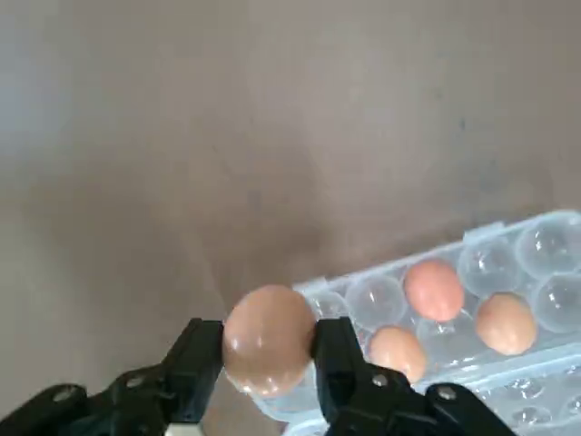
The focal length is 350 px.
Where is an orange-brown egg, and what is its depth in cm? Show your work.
Location: (396, 350)
Edge pixels: (371, 337), (426, 364)
Apparent size = sqrt((426 - 371)^2 + (364 - 337)^2) = 61 px
Real size: about 4.8 cm
Depth = focal length * real size / apparent size = 350 * 4.8 / 61 = 27.5 cm
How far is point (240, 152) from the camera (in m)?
0.310
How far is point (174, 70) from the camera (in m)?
0.303
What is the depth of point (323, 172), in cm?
30.6
